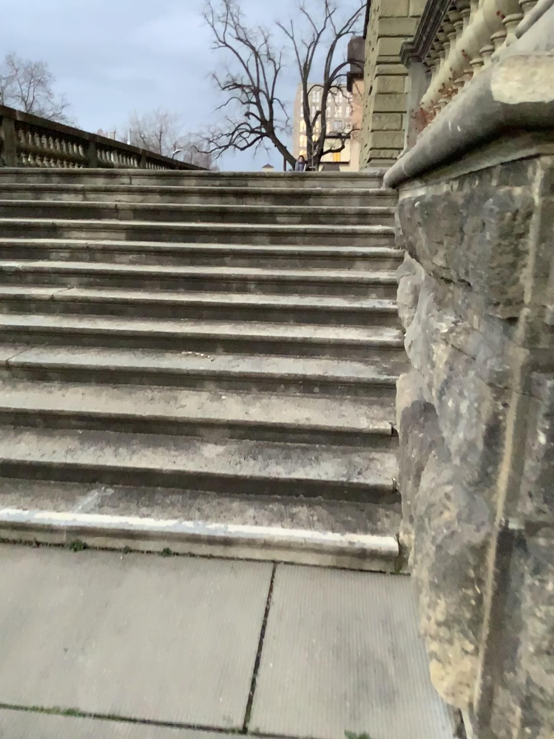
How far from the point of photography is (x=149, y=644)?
2.14 meters

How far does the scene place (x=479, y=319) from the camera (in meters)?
1.62

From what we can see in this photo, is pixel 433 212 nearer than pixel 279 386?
Yes

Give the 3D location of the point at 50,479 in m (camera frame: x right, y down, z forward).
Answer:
(-1.09, 0.53, 2.96)

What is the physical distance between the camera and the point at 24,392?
3.38 meters

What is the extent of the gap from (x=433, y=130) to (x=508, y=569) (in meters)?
1.27

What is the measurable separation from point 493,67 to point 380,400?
2266mm

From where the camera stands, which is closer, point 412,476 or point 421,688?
point 421,688

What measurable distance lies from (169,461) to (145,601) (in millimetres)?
775

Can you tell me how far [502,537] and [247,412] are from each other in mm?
1911

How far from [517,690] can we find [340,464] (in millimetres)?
1516

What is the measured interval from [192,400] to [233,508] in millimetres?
792

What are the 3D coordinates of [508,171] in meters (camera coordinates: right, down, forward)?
(0.57, -0.49, 1.51)

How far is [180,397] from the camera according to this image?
3.42 meters

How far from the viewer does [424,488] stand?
6.94 ft

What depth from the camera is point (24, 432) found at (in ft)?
10.5

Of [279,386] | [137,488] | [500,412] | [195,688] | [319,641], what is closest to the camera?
[500,412]

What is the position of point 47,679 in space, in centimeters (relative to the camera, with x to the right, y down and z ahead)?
(-73, 99, 197)

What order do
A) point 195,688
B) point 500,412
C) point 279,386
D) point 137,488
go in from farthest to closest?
1. point 279,386
2. point 137,488
3. point 195,688
4. point 500,412

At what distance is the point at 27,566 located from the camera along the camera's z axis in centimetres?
258

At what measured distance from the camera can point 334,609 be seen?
7.72ft

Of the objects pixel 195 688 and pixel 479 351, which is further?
pixel 195 688

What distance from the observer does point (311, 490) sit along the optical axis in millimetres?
2947
